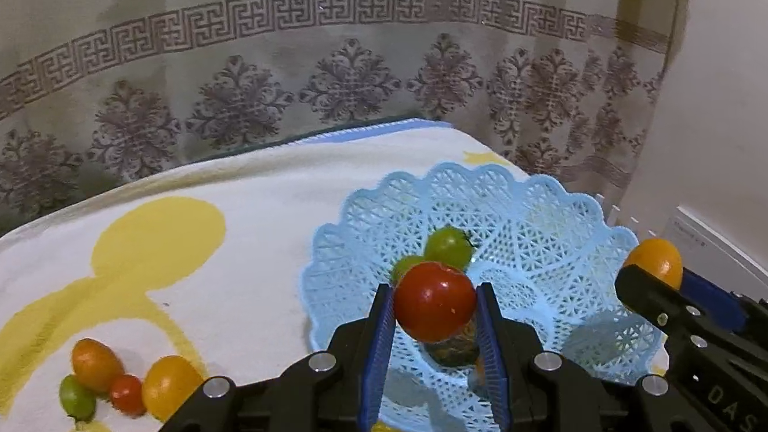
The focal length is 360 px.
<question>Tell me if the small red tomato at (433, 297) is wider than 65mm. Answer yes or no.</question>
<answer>no</answer>
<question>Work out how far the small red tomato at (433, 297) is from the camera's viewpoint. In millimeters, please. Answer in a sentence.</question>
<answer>In camera coordinates, the small red tomato at (433, 297) has a depth of 113mm.</answer>
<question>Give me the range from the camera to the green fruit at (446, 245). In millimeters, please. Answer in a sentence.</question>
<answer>In this image, the depth of the green fruit at (446, 245) is roughly 245mm.</answer>
